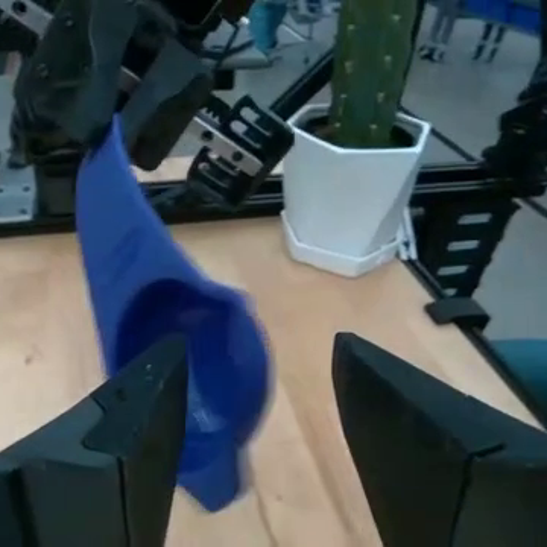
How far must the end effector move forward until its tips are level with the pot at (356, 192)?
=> 0.360 m
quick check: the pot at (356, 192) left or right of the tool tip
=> Right
